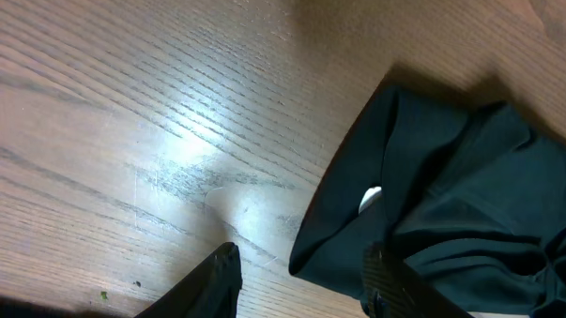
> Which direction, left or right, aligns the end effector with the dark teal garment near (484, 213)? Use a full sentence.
Aligning the TCP with the dark teal garment near (484, 213) requires a shift to the right.
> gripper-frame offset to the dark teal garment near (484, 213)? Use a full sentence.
The hand-frame displacement from the fingertips to the dark teal garment near (484, 213) is 14.2 cm right, 7.6 cm down and 12.0 cm forward.
